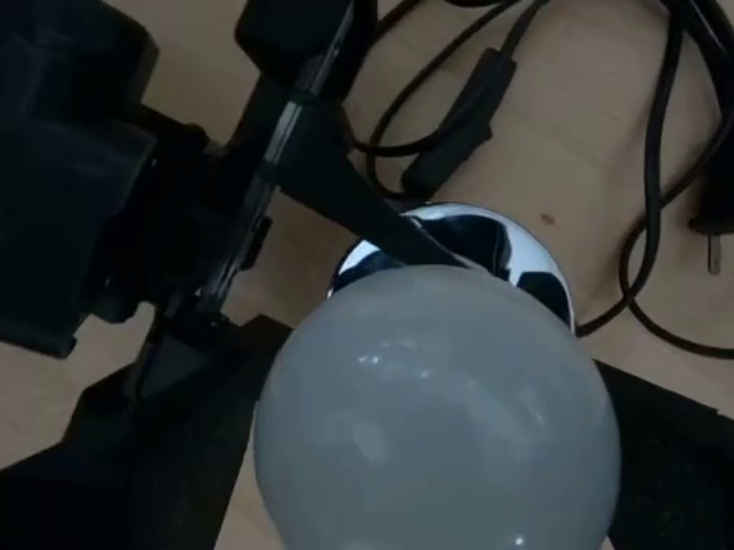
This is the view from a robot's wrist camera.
Question: Looking at this photo, what's the depth of point 38,52, in cm?
Answer: 8.9 cm

Question: What's the depth to point 395,284, in cm?
Answer: 8.2 cm

Question: How far does the camera sit from point 211,216, in cm?
Answer: 15.0 cm

